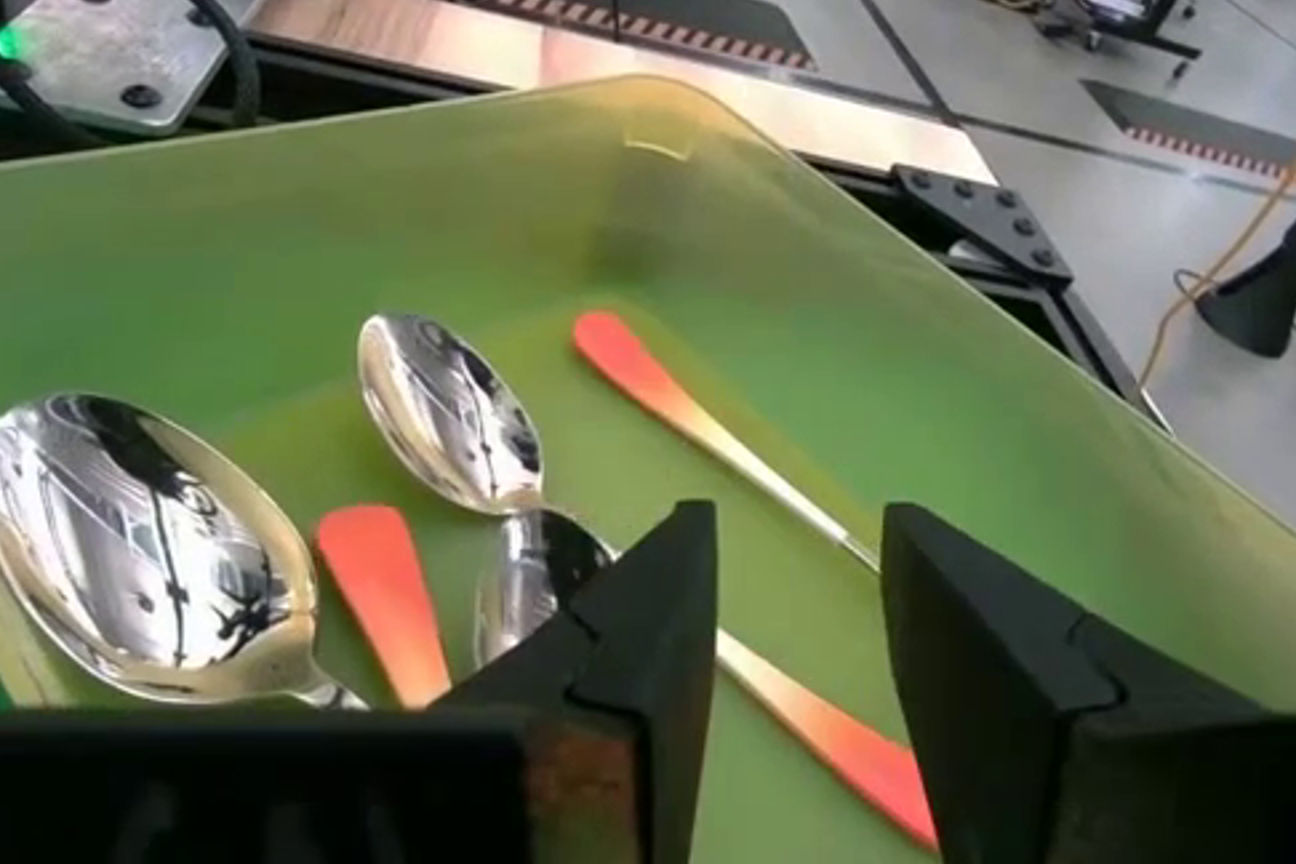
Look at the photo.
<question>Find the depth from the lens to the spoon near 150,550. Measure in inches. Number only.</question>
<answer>5.4</answer>
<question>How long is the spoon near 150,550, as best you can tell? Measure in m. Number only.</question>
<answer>0.064</answer>
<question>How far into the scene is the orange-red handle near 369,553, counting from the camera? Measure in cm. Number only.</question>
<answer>17.1</answer>
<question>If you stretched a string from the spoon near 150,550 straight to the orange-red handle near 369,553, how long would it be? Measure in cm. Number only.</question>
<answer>4.0</answer>
